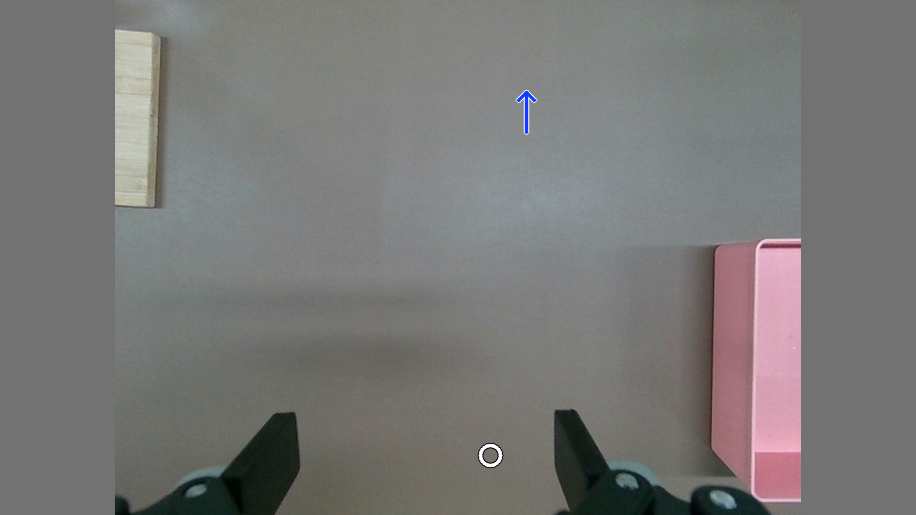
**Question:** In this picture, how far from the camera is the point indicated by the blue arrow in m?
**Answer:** around 0.610 m

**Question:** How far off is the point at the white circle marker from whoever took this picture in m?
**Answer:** around 0.636 m

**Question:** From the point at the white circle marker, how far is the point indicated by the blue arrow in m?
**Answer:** around 0.524 m

